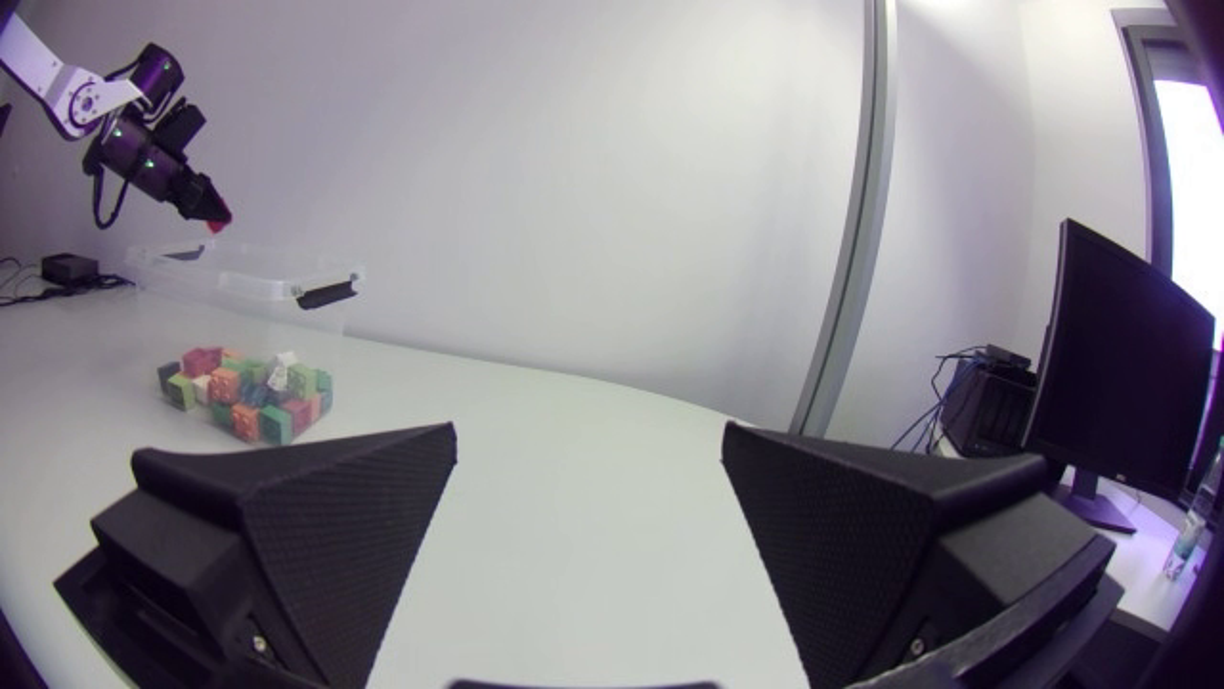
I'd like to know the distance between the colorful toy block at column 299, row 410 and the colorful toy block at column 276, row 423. 4.0 centimeters
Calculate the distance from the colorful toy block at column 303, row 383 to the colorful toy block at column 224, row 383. 9.0 centimeters
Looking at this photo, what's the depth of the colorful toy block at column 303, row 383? 37.2 centimeters
